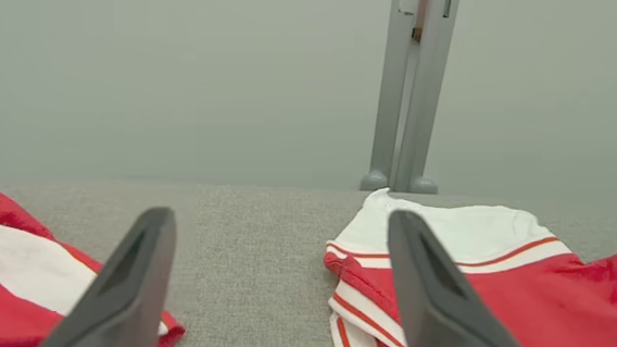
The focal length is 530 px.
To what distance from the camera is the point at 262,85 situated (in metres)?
0.730

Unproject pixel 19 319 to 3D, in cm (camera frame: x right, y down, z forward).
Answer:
(-13.7, 6.9, 23.8)

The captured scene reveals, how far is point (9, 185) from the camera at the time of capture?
1.422 ft

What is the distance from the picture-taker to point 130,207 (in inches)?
16.01

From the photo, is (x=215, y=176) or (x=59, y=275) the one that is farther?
(x=215, y=176)

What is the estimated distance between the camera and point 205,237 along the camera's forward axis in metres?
0.366

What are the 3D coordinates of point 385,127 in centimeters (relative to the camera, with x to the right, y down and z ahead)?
(10.6, -6.4, 76.4)

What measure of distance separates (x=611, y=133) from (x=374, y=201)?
0.509 m

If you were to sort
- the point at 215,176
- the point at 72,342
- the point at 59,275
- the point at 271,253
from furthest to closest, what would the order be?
the point at 215,176 > the point at 271,253 > the point at 59,275 > the point at 72,342

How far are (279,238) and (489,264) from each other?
13.8 centimetres

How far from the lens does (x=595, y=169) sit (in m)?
0.795

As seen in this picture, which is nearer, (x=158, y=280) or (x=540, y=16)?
(x=158, y=280)

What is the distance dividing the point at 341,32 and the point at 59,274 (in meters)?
0.522

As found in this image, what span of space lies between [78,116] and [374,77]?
1.360 feet

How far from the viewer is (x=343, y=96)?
2.434 ft

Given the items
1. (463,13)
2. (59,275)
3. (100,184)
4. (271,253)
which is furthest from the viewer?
(463,13)

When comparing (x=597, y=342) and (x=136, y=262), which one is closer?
(x=136, y=262)

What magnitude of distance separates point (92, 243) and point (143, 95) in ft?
1.363

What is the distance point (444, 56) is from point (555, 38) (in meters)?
0.140

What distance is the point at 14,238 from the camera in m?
0.283

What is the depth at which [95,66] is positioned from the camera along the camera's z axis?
0.703 metres

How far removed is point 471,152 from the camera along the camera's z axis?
77.6 cm

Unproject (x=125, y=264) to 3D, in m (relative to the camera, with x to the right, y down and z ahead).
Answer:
(-0.031, 0.015, 0.086)
